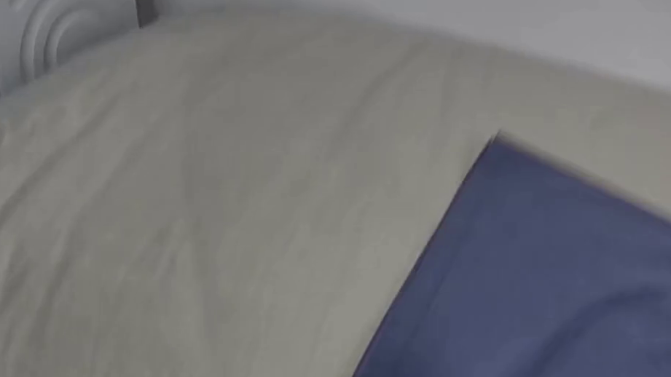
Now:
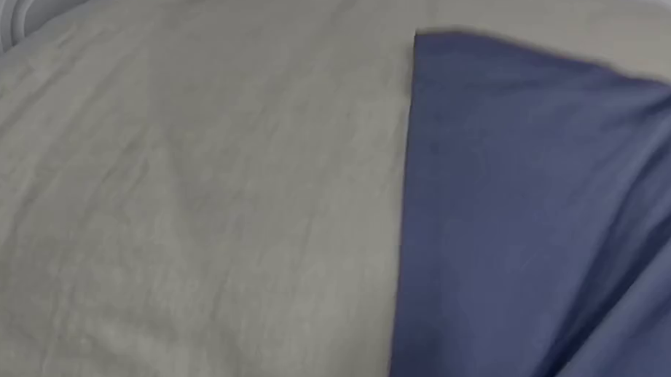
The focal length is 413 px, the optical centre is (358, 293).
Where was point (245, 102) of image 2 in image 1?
[266, 204]
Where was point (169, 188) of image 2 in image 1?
[194, 289]
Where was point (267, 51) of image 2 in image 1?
[290, 144]
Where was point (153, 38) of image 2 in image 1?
[183, 105]
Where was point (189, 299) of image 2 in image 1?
out of view
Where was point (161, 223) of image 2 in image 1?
[186, 325]
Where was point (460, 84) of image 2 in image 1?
[464, 205]
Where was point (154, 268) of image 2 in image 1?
[180, 369]
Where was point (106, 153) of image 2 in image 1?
[135, 236]
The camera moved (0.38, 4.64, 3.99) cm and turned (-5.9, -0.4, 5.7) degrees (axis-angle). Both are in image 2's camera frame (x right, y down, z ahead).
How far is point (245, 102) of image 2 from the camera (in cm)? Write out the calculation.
In image 1: (266, 204)
Lens distortion: too large to triangulate
Estimated depth ≈ 29.4 cm
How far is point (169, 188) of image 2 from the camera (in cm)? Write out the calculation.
In image 1: (194, 289)
Lens distortion: too large to triangulate
Estimated depth ≈ 23.9 cm
